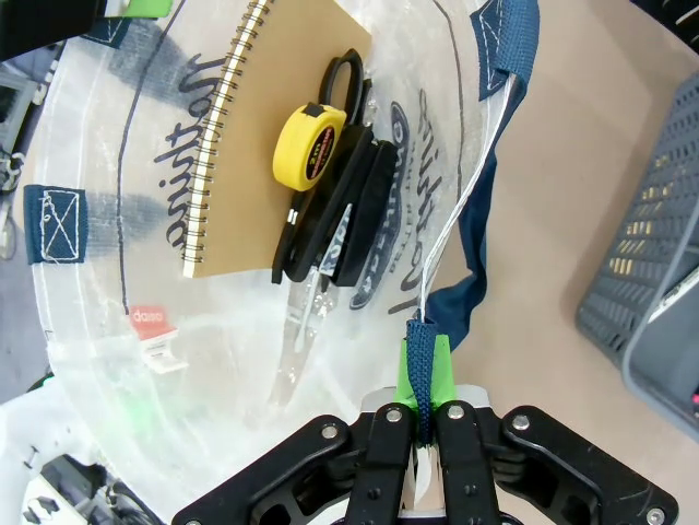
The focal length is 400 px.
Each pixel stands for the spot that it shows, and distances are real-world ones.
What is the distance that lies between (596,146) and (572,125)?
3.0 centimetres

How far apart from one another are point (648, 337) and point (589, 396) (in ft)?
0.264

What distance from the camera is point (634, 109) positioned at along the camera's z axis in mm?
293

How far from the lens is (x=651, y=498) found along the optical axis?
0.062 m

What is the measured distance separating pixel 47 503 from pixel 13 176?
1.372 m

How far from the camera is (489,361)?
0.333m

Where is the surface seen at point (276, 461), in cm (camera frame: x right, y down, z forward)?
(-1.7, 4.8, 9.4)

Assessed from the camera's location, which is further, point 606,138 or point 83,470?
point 83,470

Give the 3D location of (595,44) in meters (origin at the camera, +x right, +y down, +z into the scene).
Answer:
(0.255, -0.232, 0.298)

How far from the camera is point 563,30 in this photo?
0.305 metres

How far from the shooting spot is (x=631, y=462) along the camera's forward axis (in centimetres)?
30.1

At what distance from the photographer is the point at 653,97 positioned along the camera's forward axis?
286 mm

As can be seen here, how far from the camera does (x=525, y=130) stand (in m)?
0.321

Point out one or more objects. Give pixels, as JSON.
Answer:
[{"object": "small red-and-white tag", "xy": [146, 319]}]

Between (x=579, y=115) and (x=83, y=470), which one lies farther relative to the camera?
(x=83, y=470)

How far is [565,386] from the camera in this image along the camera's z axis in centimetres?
31.8

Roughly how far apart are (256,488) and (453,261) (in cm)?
28.3
